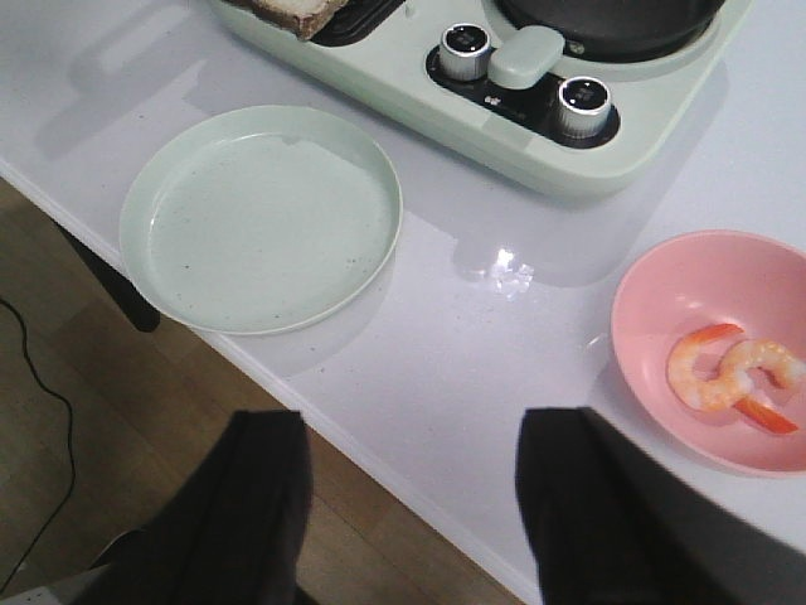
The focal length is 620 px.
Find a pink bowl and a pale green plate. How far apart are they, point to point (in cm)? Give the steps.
Pink bowl: pixel (698, 280), depth ≈ 35.9 cm
Pale green plate: pixel (261, 219), depth ≈ 42.6 cm
Offset across the image ≈ 27.0 cm
Depth offset = 42.6 − 35.9 = 6.7 cm
Distance = √(offset across the image² + depth offset²) = √(27.0² + 6.7²) = 27.8 cm
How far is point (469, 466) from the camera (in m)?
0.347
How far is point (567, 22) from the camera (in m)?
0.417
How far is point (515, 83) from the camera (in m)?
0.350
